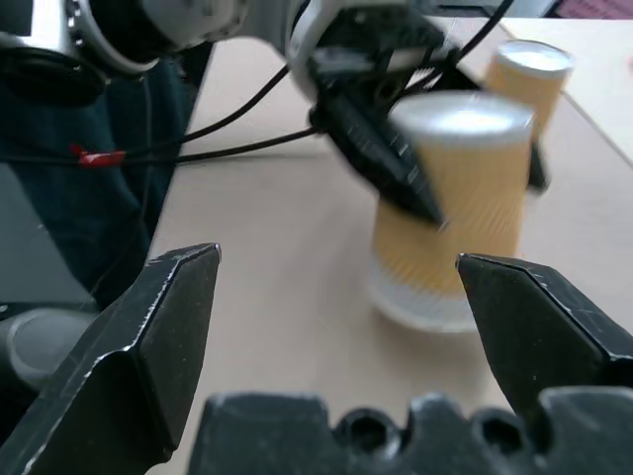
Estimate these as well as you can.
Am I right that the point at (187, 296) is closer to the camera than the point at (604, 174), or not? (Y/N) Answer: Y.
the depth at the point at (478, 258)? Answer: Approximately 9.5 cm.
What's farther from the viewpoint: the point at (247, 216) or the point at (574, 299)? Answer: The point at (247, 216).
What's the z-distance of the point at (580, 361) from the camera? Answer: Approximately 6.2 cm.
